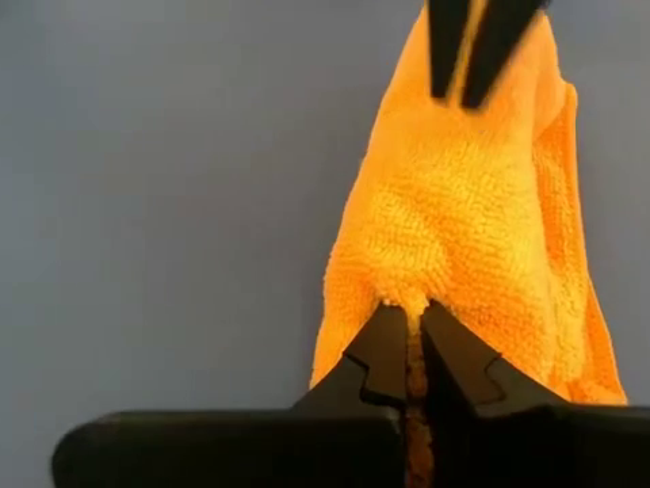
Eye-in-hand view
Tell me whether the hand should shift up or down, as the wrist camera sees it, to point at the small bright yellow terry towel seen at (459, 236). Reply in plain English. I'd say up.
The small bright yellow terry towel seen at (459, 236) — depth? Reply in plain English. Roughly 10.5 cm from the viewpoint.
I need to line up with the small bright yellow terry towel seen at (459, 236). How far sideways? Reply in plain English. Looks like 1.2 cm to the right.
